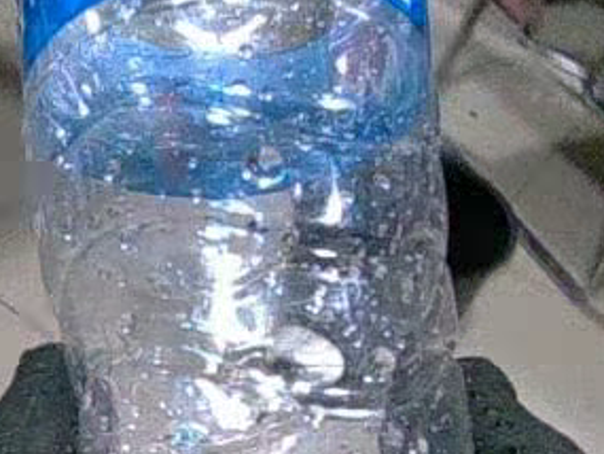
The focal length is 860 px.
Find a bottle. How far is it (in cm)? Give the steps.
Location: (242, 247)
Edges: (48, 290), (445, 259)
Span in the image = √((445 - 48)² + (290 - 259)²) = 398 px
Actual span ≈ 4.2 cm
Distance = focal length × actual span / span in the image = 860 × 4.2 / 398 = 9.1 cm
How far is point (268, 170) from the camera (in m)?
0.083
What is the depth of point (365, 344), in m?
0.083
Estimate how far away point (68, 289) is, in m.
0.088
